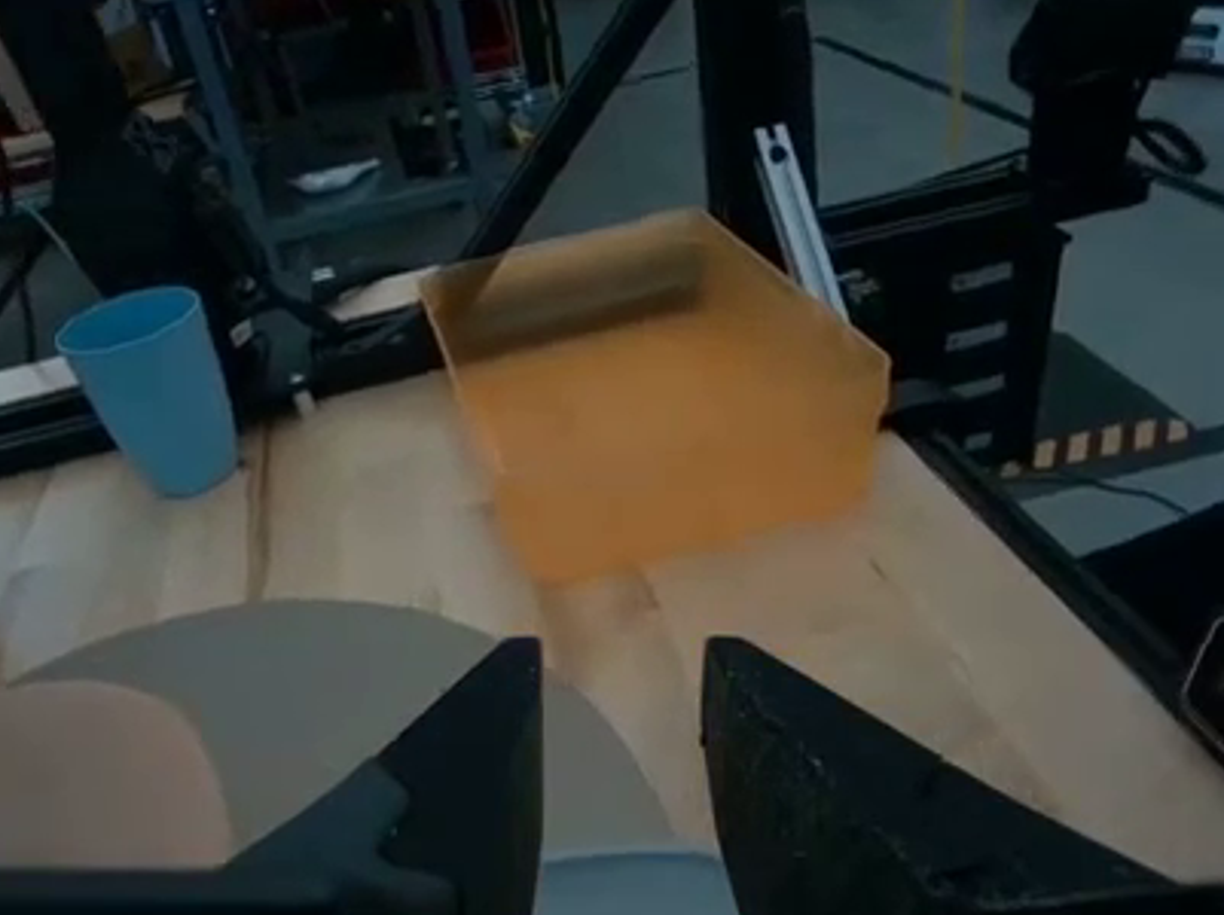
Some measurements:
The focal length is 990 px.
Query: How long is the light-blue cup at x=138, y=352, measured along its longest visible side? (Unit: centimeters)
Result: 12.1 cm.
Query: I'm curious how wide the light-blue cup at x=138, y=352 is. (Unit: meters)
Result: My estimate is 0.070 m.
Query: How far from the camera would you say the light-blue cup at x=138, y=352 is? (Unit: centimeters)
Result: Approximately 52.2 cm.
